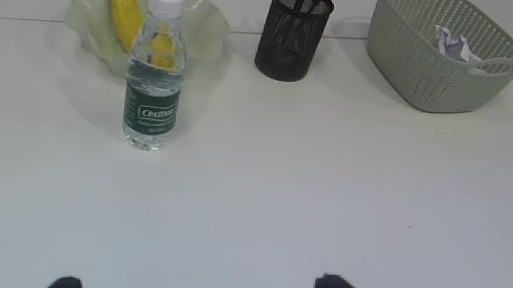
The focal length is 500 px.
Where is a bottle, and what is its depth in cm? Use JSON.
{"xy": [157, 56], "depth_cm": 48.0}
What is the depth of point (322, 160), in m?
0.601
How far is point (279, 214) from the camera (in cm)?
53.1
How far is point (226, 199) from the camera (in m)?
0.534
